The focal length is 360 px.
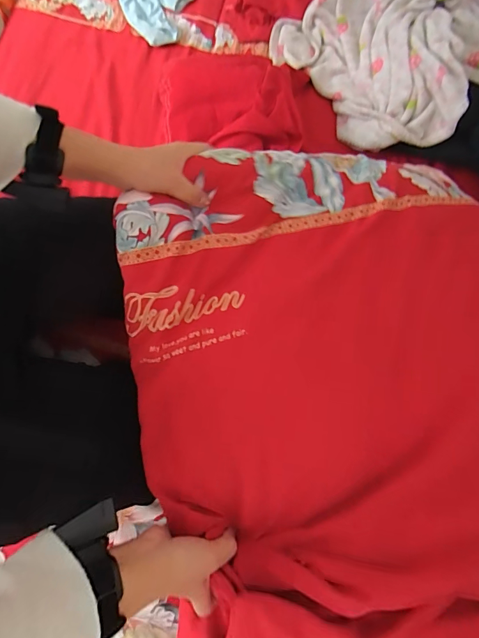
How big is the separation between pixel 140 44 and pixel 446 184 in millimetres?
693

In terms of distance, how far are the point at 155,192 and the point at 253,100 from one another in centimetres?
34.0

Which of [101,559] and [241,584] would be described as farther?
[241,584]

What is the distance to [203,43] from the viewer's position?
2.392 ft

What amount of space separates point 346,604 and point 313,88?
2.701 feet

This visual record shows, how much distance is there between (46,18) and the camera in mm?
706

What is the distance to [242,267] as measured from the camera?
454mm

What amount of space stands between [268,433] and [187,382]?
10.4 cm

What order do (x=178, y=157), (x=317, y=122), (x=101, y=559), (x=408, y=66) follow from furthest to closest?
1. (x=317, y=122)
2. (x=408, y=66)
3. (x=178, y=157)
4. (x=101, y=559)

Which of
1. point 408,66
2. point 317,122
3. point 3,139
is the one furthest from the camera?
point 317,122

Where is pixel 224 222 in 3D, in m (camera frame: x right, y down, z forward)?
(-0.019, -0.130, 0.457)

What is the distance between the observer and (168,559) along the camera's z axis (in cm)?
39.9

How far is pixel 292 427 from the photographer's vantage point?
0.41 metres

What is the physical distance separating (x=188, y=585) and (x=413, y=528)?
23.3 cm

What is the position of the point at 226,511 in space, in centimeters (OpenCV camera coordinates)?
(-1.4, 21.0, 44.9)

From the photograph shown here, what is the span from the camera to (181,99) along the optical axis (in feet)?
2.06

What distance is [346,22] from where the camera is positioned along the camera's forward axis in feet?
2.21

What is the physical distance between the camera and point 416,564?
15.18 inches

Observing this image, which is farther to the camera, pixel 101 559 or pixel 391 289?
pixel 391 289

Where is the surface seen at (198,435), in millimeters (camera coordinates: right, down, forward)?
(-44, 122, 427)

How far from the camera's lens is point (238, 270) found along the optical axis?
453mm

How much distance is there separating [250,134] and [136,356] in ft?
1.37

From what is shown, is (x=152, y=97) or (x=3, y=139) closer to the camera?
(x=3, y=139)
